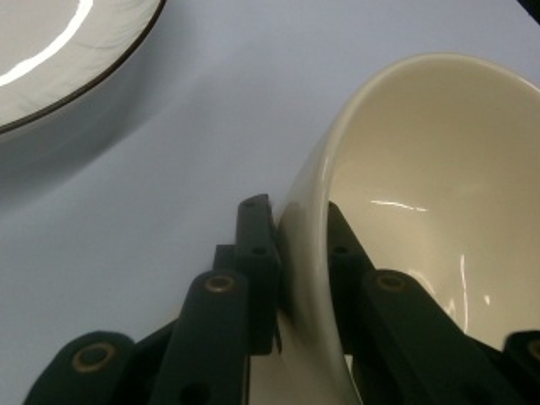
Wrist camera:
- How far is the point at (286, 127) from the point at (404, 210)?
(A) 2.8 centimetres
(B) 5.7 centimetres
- B
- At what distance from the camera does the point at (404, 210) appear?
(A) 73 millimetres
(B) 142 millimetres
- B
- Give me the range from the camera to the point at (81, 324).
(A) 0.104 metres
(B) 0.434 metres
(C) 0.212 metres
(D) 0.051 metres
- A
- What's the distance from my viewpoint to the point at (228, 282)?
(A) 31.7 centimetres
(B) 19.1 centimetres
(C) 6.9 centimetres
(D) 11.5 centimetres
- C
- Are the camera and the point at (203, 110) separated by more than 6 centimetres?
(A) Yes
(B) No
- A
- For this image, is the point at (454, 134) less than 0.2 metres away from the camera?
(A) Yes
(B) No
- A
